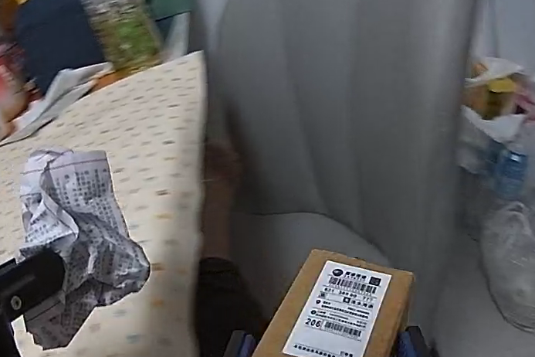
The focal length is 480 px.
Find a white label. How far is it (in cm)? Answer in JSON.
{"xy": [337, 317], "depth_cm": 11.9}
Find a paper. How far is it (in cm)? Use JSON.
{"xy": [72, 213], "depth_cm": 18.6}
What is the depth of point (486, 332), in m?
1.001
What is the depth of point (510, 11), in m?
1.026
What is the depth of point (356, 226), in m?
0.723
